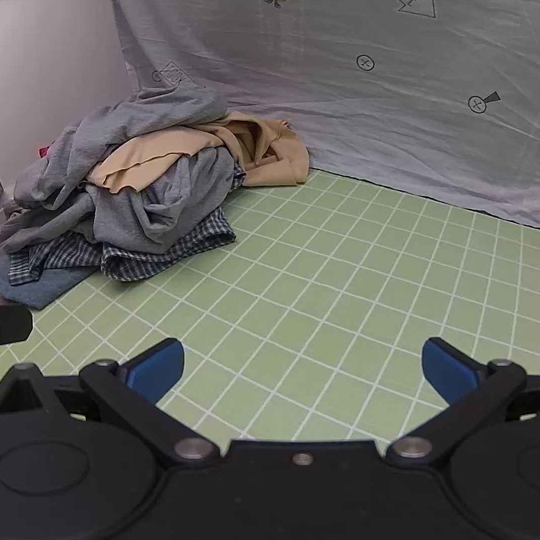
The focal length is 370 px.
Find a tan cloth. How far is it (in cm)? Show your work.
Location: (271, 155)
Edge pixels: (229, 113), (292, 185)
Size in the image = √((292 − 229)² + (185 − 113)²) = 96 px
Physical size ≈ 15.8 cm
Depth = focal length × physical size / size in the image = 370 × 15.8 / 96 = 60.9 cm
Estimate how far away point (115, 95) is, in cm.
75.0
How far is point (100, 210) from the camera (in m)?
0.40
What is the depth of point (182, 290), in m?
0.42
